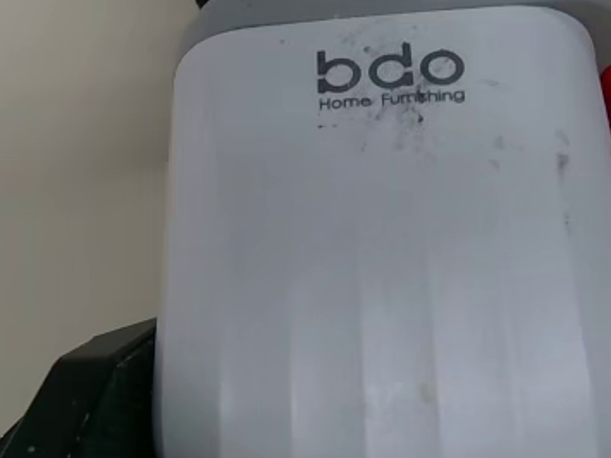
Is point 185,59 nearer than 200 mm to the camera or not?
yes
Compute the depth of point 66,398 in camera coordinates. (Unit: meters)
0.068 m
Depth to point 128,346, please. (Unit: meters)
0.077 m
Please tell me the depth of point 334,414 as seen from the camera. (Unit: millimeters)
69 mm
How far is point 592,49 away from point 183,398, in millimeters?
72 mm
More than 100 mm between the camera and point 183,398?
no
